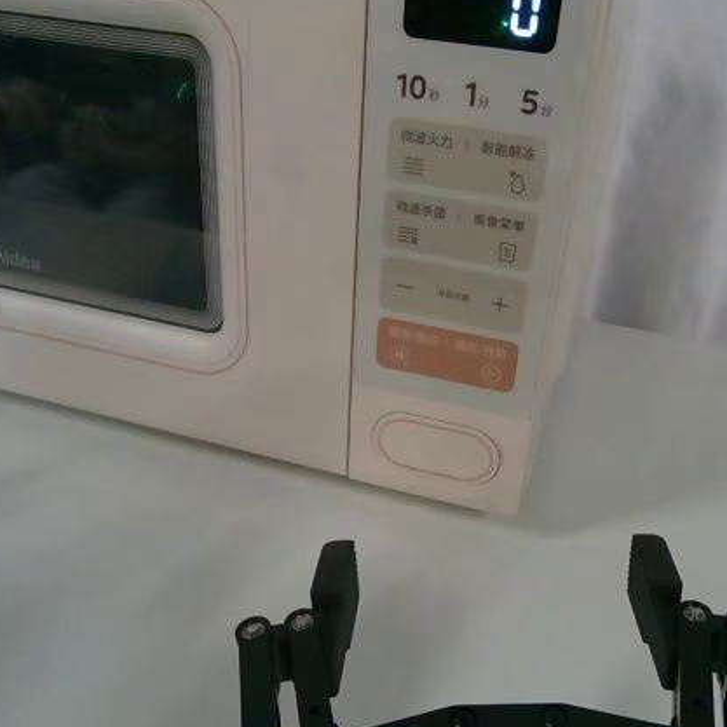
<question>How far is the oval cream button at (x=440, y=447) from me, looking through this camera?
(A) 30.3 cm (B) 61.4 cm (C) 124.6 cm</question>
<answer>(A) 30.3 cm</answer>
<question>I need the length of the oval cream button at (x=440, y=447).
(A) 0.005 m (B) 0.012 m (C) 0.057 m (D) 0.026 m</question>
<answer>(C) 0.057 m</answer>
